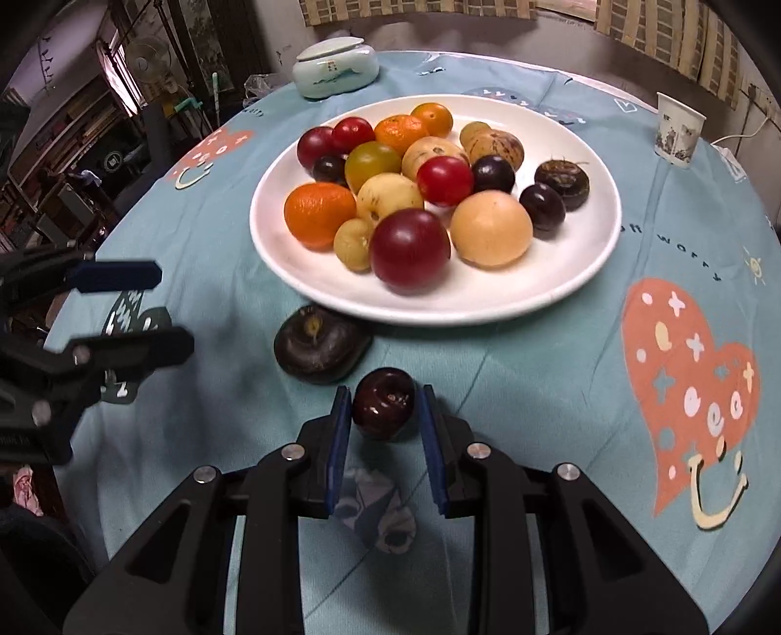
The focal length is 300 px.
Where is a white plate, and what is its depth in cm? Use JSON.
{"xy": [546, 273], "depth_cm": 14.3}
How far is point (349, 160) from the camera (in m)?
0.18
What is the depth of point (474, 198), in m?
0.14
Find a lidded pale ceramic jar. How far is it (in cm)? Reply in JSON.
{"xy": [336, 66], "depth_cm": 30.5}
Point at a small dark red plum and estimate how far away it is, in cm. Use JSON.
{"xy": [383, 402], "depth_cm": 11.4}
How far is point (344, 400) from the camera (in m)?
0.11
